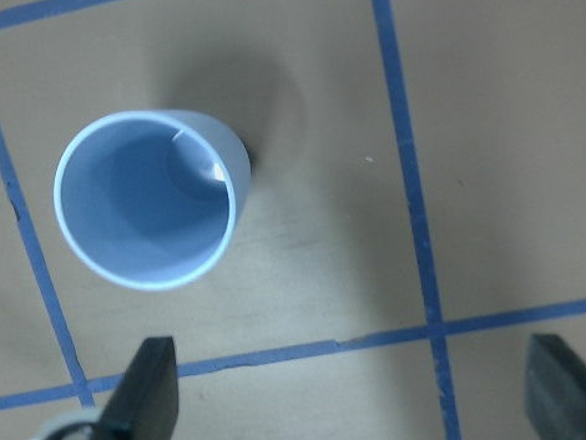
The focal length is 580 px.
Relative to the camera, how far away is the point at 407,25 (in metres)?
0.31

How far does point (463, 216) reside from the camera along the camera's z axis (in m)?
0.34

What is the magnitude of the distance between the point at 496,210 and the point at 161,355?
0.25 metres

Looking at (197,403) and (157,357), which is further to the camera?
(197,403)

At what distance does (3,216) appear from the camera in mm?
368

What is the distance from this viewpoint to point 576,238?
0.34m

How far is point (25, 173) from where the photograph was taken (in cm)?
35.9

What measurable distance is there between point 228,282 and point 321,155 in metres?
0.10

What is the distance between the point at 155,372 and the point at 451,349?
0.27 m

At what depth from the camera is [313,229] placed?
1.153 feet

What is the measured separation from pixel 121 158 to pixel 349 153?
0.13 metres

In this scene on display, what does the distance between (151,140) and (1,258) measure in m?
0.14

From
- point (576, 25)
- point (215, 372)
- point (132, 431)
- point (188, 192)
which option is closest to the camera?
point (132, 431)

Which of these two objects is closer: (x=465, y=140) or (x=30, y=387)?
(x=465, y=140)

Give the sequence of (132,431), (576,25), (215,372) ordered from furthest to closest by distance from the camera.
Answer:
(215,372) → (576,25) → (132,431)

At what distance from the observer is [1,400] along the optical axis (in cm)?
40.7

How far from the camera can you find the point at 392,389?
376mm

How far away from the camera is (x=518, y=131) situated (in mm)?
323

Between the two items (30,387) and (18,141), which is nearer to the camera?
(18,141)

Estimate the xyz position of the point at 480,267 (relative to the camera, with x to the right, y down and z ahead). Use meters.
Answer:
(0.112, 0.028, 0.348)

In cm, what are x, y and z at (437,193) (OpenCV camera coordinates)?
(8.4, -1.5, 33.8)

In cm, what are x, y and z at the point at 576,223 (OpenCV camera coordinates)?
(16.5, 0.2, 33.5)

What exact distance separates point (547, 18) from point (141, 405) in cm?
28.8
